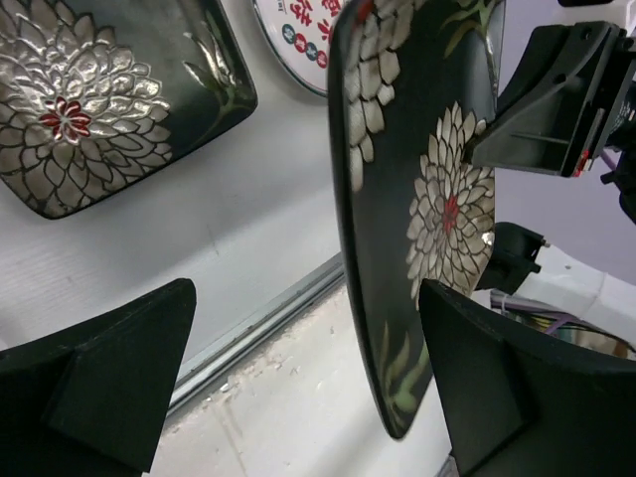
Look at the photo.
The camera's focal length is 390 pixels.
Q1. What's the distance to point (x=399, y=45) from the camera position, in inches?
A1. Approximately 6.4 inches.

Q2. So which is further, point (x=499, y=333) or point (x=122, y=264)?
A2. Point (x=122, y=264), by depth.

Q3. Which is closer to where the photo was taken from, point (x=324, y=281) or point (x=368, y=111)?
A3. The nearer one is point (x=368, y=111).

Q4. Say the depth of point (x=168, y=227). [inches]
A4. 12.3 inches from the camera.

Q5. From the camera, how far is point (x=373, y=90), in inches?
A5. 5.9 inches from the camera.

Q6. What distance is there between point (x=368, y=111) and point (x=499, y=333), in inches?
A6. The distance is about 3.8 inches.

Q7. What is the direct line distance between point (x=122, y=264) and point (x=324, y=281), in inches?
A7. About 9.1 inches, straight-line.

